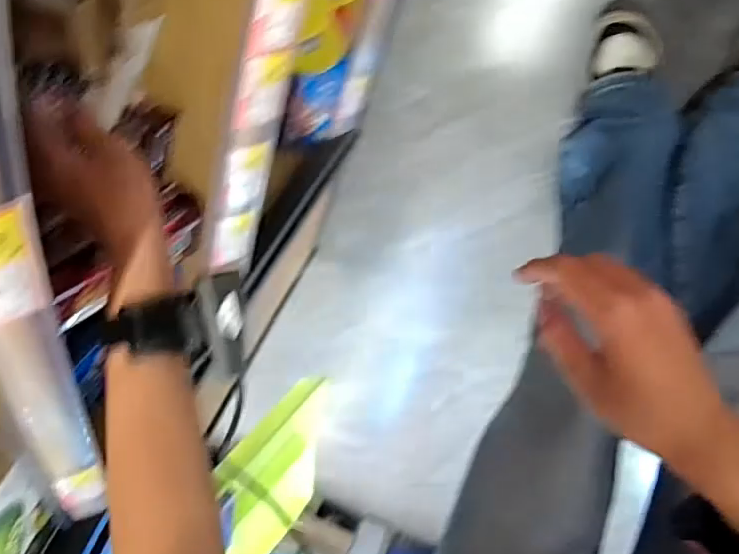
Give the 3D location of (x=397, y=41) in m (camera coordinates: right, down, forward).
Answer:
(0.038, -0.341, 0.847)

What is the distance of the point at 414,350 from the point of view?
1422 mm

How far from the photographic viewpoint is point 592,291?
316 mm

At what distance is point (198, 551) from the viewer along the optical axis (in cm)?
32.2

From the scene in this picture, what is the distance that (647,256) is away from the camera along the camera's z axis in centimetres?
63.9

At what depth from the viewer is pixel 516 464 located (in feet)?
1.617

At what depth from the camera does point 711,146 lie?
0.669 meters

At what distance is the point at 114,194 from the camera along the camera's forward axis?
35.8 centimetres

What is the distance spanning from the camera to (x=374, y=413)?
1.669m

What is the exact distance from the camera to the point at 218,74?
1.430 feet

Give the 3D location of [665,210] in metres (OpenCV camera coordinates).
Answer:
(0.358, -0.080, 0.684)
